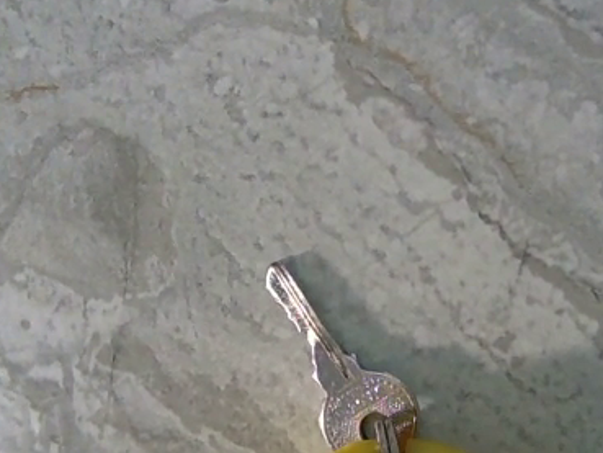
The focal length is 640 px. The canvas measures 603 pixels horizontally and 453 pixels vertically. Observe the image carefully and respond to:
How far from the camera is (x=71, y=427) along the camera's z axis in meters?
0.11

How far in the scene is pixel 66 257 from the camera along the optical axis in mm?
114

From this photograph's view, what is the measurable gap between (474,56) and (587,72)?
1.6cm

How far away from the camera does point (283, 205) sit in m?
0.10

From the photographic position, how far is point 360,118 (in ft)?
0.32

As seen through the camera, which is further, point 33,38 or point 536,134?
point 33,38

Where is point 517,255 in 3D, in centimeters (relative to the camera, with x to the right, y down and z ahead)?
(3.1, 0.4, 8.8)

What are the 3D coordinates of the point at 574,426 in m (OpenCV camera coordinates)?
(0.038, 0.028, 0.085)

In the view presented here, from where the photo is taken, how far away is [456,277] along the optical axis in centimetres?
9.1

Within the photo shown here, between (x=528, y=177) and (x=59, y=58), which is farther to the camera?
(x=59, y=58)

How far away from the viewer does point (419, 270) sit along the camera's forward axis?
9.3cm

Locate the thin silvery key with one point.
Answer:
(335, 367)

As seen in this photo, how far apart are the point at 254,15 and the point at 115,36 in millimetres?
25

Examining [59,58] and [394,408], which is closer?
[394,408]

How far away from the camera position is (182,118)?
0.11 m

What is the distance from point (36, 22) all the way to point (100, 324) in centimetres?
5.3

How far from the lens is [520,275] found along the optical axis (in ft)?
0.29
